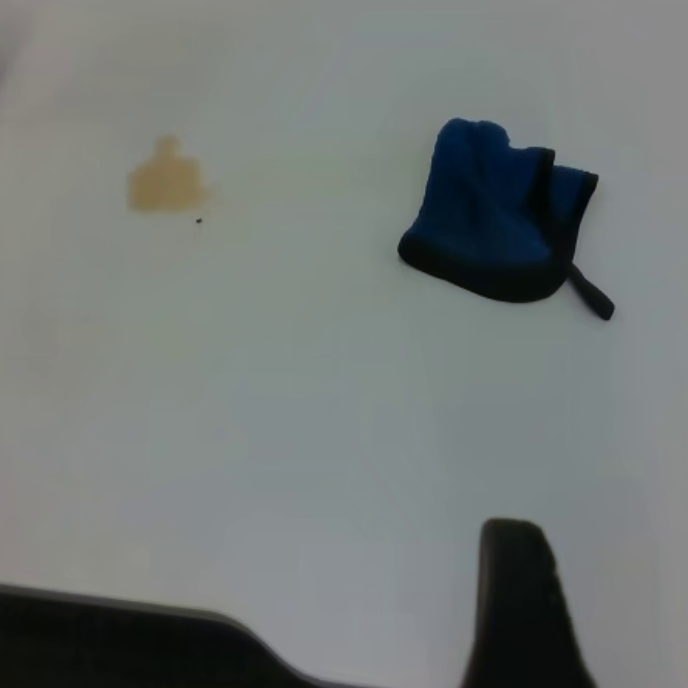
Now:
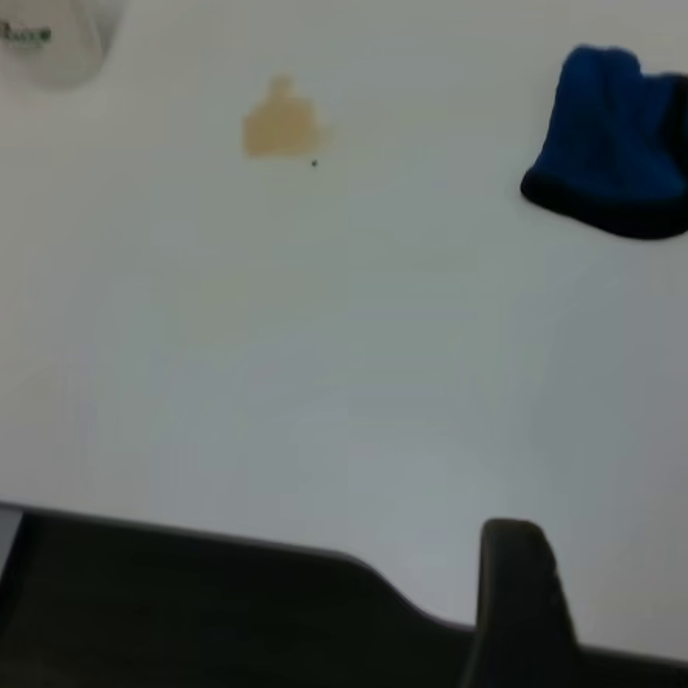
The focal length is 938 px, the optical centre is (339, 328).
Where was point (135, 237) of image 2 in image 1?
[10, 289]
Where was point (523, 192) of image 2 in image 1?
[400, 254]
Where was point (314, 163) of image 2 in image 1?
[199, 221]
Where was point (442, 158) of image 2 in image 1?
[324, 220]
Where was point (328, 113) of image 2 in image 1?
[213, 173]
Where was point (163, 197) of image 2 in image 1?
[41, 250]
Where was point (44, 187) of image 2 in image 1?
out of view
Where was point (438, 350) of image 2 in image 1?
[317, 405]
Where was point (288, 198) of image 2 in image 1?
[170, 254]
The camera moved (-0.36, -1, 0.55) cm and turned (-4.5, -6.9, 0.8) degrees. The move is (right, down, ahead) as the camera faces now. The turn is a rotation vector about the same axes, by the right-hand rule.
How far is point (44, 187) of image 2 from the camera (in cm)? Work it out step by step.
Same point in image 1: out of view, so can't triangulate
Depth by eye ≈ 61.0 cm
